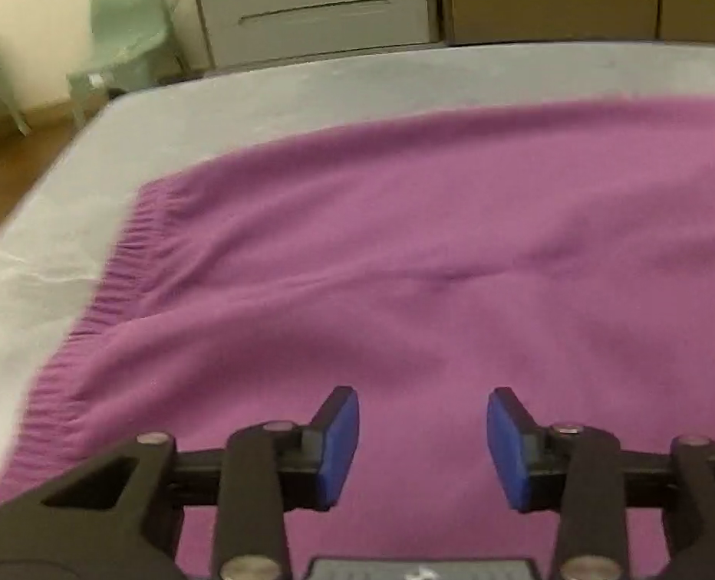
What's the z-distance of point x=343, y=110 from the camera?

I'd estimate 0.415 m.

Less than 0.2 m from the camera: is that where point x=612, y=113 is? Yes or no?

no

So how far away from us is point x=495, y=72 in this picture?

The camera is 0.433 m from point x=495, y=72.

